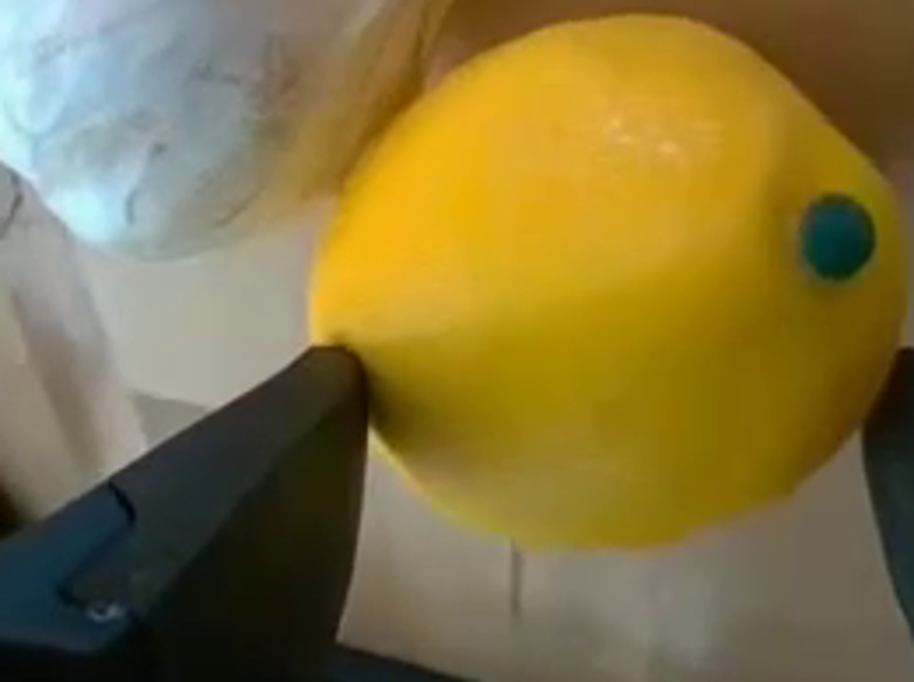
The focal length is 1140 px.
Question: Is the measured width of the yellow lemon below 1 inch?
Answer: Nope

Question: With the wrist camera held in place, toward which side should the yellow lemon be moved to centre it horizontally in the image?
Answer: Left

